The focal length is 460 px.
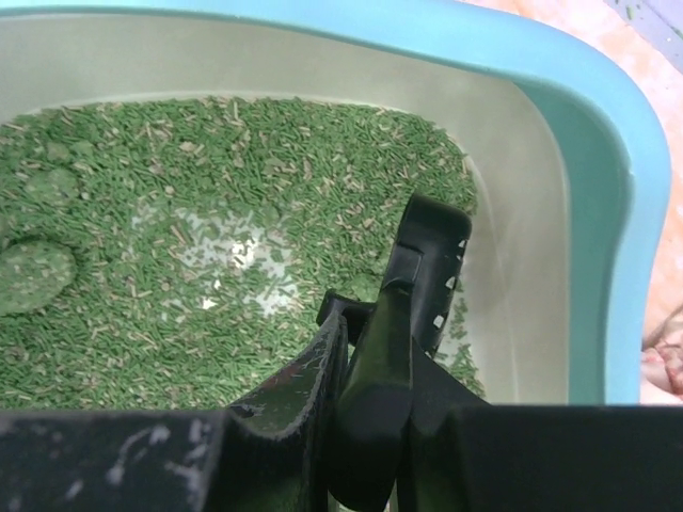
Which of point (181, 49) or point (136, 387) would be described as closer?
point (181, 49)

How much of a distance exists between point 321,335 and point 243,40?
5.63 inches

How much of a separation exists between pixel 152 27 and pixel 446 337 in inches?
8.83

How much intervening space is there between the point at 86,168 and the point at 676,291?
38.3 centimetres

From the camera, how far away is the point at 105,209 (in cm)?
26.4

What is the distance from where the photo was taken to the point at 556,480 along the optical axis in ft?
0.098

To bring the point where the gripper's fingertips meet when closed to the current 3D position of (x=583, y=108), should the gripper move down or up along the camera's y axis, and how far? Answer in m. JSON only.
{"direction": "up", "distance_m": 0.058}

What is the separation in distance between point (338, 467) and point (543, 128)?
0.174m

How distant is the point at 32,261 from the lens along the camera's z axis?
0.818ft

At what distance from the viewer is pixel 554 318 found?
0.707ft

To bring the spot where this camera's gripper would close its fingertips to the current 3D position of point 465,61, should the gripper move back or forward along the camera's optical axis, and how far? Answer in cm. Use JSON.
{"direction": "back", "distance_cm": 3.0}

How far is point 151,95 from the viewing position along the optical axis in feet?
0.839

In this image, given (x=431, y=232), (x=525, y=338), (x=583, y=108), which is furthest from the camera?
(x=525, y=338)

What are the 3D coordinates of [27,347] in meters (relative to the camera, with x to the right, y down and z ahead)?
(-0.171, 0.050, 0.266)

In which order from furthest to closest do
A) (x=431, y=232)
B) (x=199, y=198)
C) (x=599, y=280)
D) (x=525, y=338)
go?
1. (x=199, y=198)
2. (x=525, y=338)
3. (x=431, y=232)
4. (x=599, y=280)

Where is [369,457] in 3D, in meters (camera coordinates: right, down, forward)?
(0.005, 0.035, 0.080)

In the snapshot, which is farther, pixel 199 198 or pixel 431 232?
pixel 199 198

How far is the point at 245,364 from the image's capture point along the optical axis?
27.9 centimetres

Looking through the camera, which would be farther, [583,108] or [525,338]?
[525,338]

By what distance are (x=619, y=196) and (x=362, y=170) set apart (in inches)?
6.69

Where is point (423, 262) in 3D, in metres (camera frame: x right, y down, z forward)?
(0.032, 0.003, 0.179)

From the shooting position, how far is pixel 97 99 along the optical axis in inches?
9.97

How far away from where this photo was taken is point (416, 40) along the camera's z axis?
11.9cm

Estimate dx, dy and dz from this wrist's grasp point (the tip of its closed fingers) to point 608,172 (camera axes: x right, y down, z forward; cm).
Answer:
(6.5, -4.5, -2.8)

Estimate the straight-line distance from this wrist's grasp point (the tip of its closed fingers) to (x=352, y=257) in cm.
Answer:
13.1

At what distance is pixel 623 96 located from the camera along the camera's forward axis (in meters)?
0.103

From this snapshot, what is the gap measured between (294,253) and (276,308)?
35 mm
